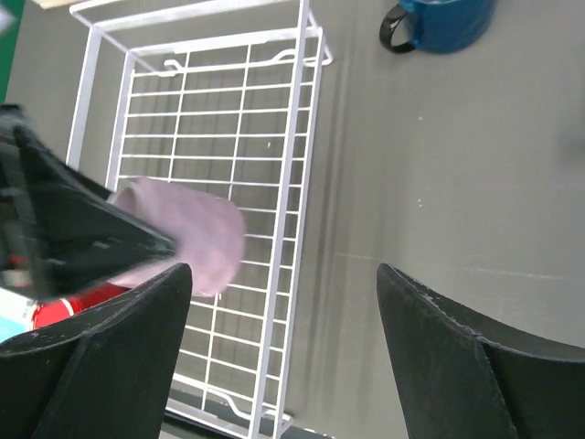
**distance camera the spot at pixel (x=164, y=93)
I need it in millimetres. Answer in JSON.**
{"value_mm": 488}

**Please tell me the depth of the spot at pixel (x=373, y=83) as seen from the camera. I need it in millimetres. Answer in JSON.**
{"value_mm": 380}

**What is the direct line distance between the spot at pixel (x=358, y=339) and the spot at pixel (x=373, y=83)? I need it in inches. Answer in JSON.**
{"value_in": 10.5}

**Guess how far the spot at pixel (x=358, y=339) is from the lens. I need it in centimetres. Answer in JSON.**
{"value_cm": 35.3}

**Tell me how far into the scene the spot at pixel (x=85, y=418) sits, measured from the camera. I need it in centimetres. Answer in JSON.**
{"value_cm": 7.2}

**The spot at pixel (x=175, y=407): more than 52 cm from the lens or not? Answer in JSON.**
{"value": false}

